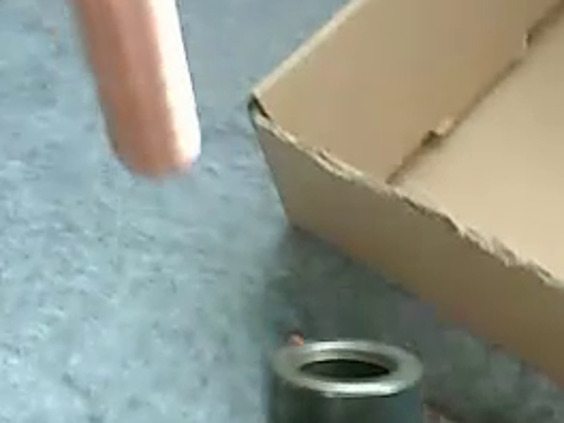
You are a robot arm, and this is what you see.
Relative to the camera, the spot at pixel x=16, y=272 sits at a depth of 31 cm.
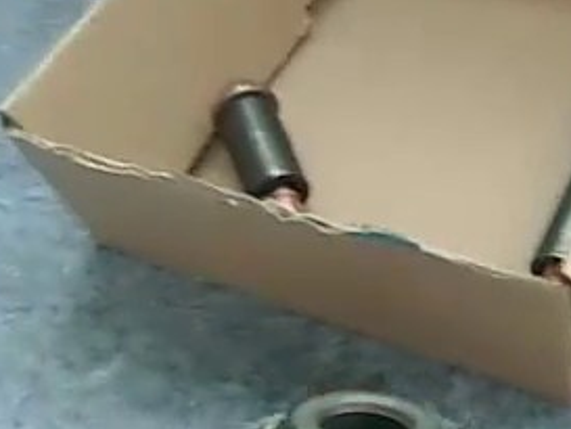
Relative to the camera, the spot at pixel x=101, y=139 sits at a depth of 26 cm.
